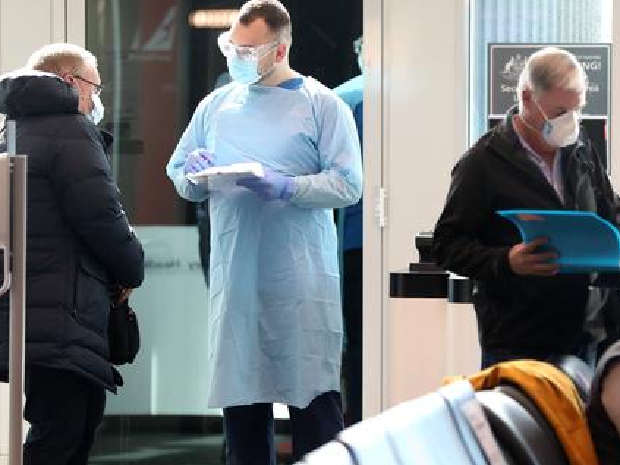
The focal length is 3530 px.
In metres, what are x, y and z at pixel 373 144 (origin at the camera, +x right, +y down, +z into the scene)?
(0.27, -0.37, 14.93)

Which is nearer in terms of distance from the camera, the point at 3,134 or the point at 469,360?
the point at 3,134

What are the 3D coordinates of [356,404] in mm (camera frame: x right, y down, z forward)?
(202, 738, 15187)

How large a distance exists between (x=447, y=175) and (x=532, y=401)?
5.86 metres

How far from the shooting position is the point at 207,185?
12231mm

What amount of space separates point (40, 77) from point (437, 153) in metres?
3.73

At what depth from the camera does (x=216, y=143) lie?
12.6 metres

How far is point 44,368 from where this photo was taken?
450 inches

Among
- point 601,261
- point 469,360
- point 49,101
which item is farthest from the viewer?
point 469,360

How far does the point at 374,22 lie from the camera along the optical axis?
14.9 metres

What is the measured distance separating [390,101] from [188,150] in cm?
210

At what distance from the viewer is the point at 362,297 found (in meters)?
15.0

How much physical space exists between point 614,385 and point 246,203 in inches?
145

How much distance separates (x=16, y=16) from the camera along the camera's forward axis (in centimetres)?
1511

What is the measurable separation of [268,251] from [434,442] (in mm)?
4787

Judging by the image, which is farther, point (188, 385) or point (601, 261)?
point (188, 385)

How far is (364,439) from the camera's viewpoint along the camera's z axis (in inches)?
267

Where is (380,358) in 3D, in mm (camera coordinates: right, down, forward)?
(300, 538, 15062)

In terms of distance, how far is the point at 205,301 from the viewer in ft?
50.3

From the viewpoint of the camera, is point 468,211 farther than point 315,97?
No

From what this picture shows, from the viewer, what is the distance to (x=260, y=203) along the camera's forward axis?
12.5 meters

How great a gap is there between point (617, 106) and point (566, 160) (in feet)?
15.8

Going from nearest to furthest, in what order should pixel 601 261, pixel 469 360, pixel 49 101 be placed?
pixel 601 261 → pixel 49 101 → pixel 469 360
